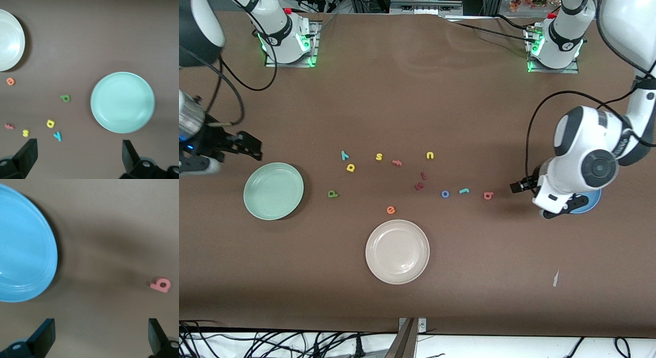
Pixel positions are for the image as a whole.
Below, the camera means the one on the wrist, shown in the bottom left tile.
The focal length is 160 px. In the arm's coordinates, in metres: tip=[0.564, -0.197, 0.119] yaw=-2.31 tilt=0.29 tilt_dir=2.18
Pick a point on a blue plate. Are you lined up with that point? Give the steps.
Blue plate: at (15, 243)
Spot straight below the gripper: (110, 270)
Offset right in the image ~ -0.164 m
Offset up in the image ~ 0.052 m
Image right, in the arm's axes = (cos(yaw), sin(yaw)) = (cos(-2.31), sin(-2.31)) = (-0.674, -0.739)
Image up, in the arm's axes = (-sin(yaw), cos(yaw)) = (0.739, -0.674)
Move = offset right * image right + offset up * image up = -0.164 * (-0.674, -0.739) + 0.052 * (0.739, -0.674) = (0.149, 0.086) m
Goal = tip + move = (0.564, -0.197) + (0.149, 0.086) = (0.713, -0.111) m
Distance to move = sqrt(0.149**2 + 0.086**2) = 0.172 m
Lined up (within 0.02 m)? 0.172 >= 0.02, so no
